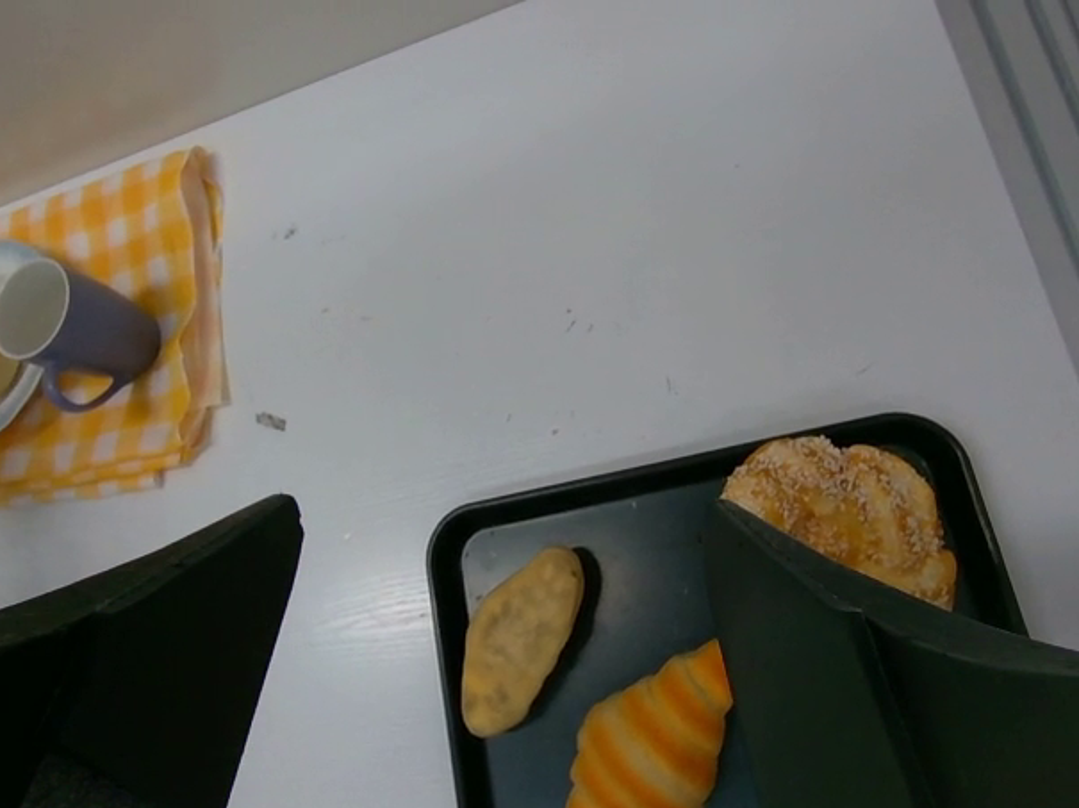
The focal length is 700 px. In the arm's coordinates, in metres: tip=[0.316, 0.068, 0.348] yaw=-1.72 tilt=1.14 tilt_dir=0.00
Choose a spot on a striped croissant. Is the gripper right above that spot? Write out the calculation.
Striped croissant: pixel (648, 744)
Spot straight below the gripper: (682, 571)
Offset right in the image ~ -0.020 m
Offset up in the image ~ -0.098 m
Image right, in the arm's axes = (cos(yaw), sin(yaw)) = (cos(-1.72), sin(-1.72)) = (-0.149, -0.989)
Image up, in the arm's axes = (-sin(yaw), cos(yaw)) = (0.989, -0.149)
Move = offset right * image right + offset up * image up = -0.020 * (-0.149, -0.989) + (-0.098) * (0.989, -0.149) = (-0.094, 0.034) m
New position = tip + move = (0.316, 0.068) + (-0.094, 0.034) = (0.222, 0.102) m
Length of the move = sqrt((-0.094)**2 + 0.034**2) = 0.100 m
Lined up (within 0.02 m)? 0.100 >= 0.02, so no
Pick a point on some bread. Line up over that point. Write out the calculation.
Bread: pixel (855, 503)
Spot straight below the gripper: (682, 571)
Offset right in the image ~ 0.098 m
Offset up in the image ~ 0.030 m
Image right, in the arm's axes = (cos(yaw), sin(yaw)) = (cos(-1.72), sin(-1.72)) = (-0.149, -0.989)
Image up, in the arm's axes = (-sin(yaw), cos(yaw)) = (0.989, -0.149)
Move = offset right * image right + offset up * image up = 0.098 * (-0.149, -0.989) + 0.030 * (0.989, -0.149) = (0.015, -0.101) m
New position = tip + move = (0.316, 0.068) + (0.015, -0.101) = (0.331, -0.033) m
Length of the move = sqrt(0.015**2 + (-0.101)**2) = 0.102 m
Lined up before moving (within 0.02 m)? 0.102 >= 0.02, so no
